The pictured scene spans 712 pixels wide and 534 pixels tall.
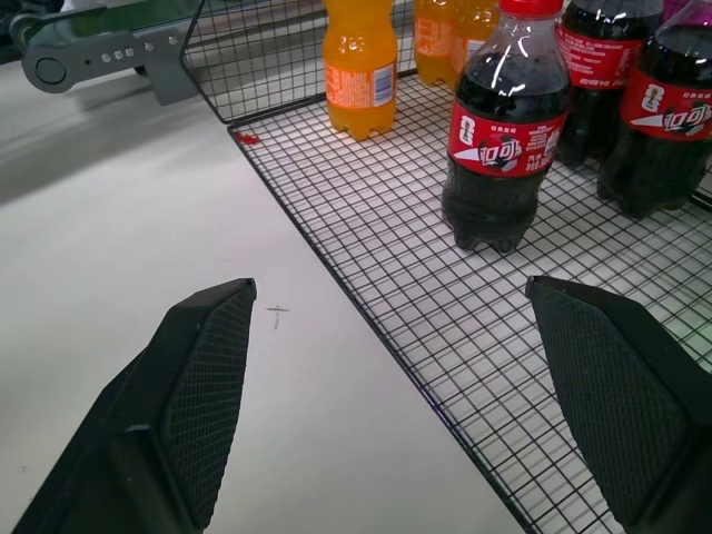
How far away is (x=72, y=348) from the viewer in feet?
0.840

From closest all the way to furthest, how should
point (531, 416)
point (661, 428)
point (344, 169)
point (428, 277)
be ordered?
point (661, 428) → point (531, 416) → point (428, 277) → point (344, 169)

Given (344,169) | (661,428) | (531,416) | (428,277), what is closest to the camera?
(661,428)

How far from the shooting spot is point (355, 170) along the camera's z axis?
376mm

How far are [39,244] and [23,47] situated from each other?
0.776 feet

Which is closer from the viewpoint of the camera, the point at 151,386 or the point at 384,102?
the point at 151,386

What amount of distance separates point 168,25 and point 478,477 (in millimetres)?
473

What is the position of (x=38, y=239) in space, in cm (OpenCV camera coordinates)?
(-23.2, -2.0, 32.3)

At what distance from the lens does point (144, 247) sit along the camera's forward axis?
31.5 centimetres

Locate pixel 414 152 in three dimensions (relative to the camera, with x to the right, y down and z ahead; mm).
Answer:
(57, -101, 392)

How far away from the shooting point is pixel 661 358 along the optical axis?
0.065 metres

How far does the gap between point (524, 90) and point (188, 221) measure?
24.5 cm

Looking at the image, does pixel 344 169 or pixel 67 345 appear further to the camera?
pixel 344 169

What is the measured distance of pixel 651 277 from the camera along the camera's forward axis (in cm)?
28.0

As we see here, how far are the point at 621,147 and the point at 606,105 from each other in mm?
35

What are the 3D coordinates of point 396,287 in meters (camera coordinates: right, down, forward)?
(0.030, 0.014, 0.284)

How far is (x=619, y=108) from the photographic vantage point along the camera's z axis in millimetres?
300

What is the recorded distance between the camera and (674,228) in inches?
12.16

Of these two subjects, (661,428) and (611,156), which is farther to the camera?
(611,156)

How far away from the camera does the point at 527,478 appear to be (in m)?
0.201

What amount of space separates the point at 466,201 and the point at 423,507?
18.2cm

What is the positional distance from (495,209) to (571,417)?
0.212m

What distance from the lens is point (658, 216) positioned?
319 mm
